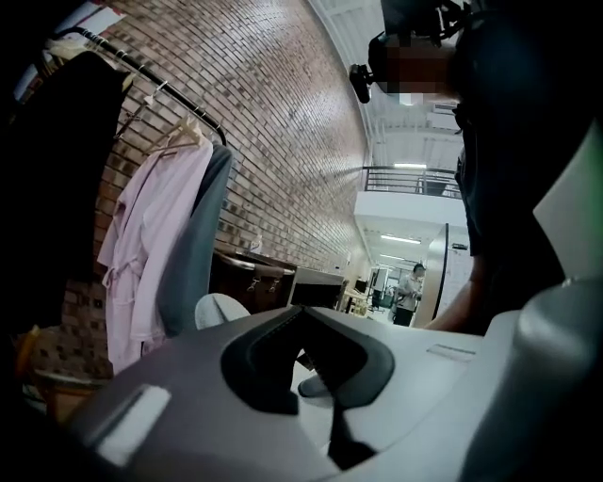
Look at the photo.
1. Which of these is closer to the viewer: the surface at (x=178, y=315) or the surface at (x=232, y=329)?
The surface at (x=232, y=329)
2. In three-dimensional space, how far apart are the surface at (x=427, y=188) and the surface at (x=232, y=329)?
Roughly 4.040 m
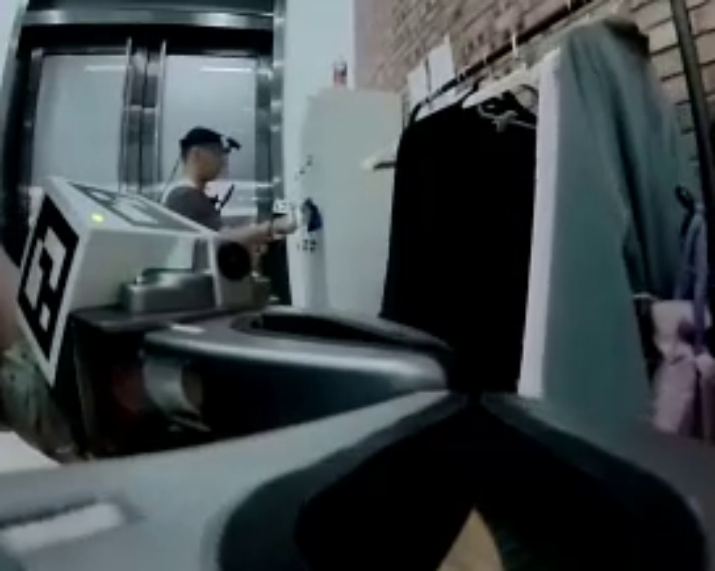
3. Which of these is closer to the viewer: the surface at (x=208, y=485) or the surface at (x=327, y=98)?
The surface at (x=208, y=485)
4. In three-dimensional space, how far apart are the surface at (x=201, y=340) and the surface at (x=208, y=485)?
Roughly 0.081 m
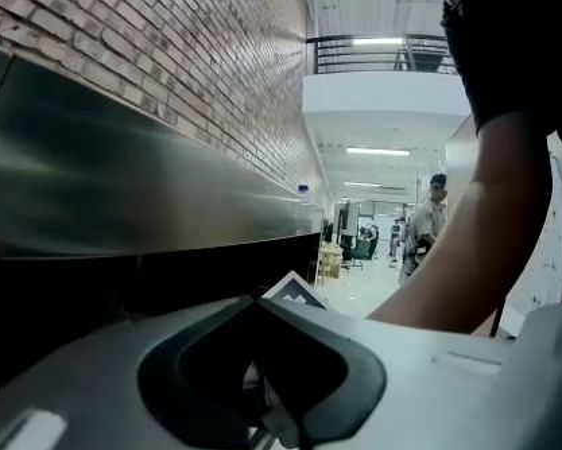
5. Which of these is closer to the viewer: the surface at (x=348, y=119) or the surface at (x=267, y=132)?
The surface at (x=267, y=132)
6. In three-dimensional space, how far apart are the surface at (x=267, y=132) and the surface at (x=295, y=201)?
Roughly 1.298 m
